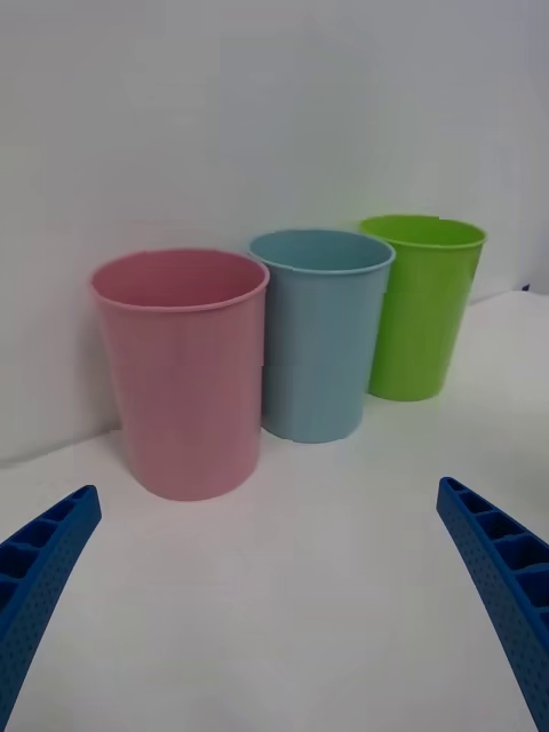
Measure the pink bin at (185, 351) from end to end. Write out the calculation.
Real size ≈ 26.5 cm
Endpoints: (180, 249), (180, 499)
Size in the image = 499 − 249 = 250 px
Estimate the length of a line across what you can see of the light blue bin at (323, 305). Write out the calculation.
Real size ≈ 26.5 cm
Endpoints: (322, 230), (322, 442)
Size in the image = 442 − 230 = 212 px
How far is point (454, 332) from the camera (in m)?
0.599
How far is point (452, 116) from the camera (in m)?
0.640
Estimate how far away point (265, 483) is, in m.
0.498
